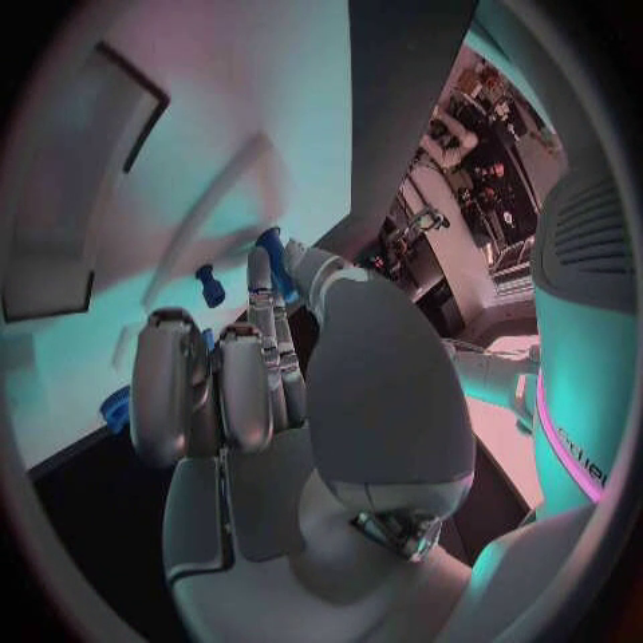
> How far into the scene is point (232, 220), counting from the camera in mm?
I'd say 88 millimeters.
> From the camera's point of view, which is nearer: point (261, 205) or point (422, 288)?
point (261, 205)
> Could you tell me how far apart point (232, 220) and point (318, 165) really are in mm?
Just about 64 millimeters.
